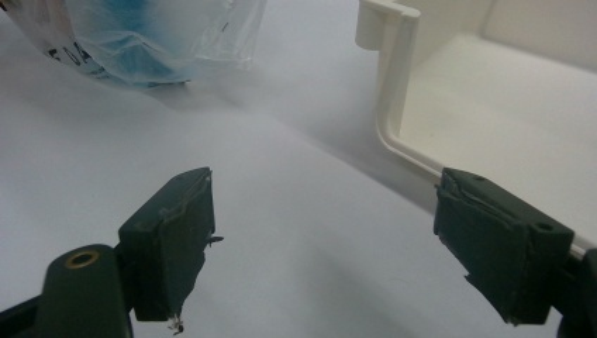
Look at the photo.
point-to-point distance the bag at 140,42–the tray at 394,85	16.3 centimetres.
point-to-point distance the spot at pixel 525,55–the spot at pixel 234,272	28.8 centimetres.
point-to-point distance the spot at pixel 175,134–the spot at pixel 172,173	3.4 centimetres.
point-to-point distance the spot at pixel 503,114–the spot at pixel 278,73	16.7 centimetres.
camera proximity the bag at 140,42 vs the tray at 394,85	The tray.
the spot at pixel 447,288 distance from lens	13.9 centimetres.
camera depth of the spot at pixel 503,114	20.9 centimetres.
the spot at pixel 175,134 depth estimate	20.4 centimetres.
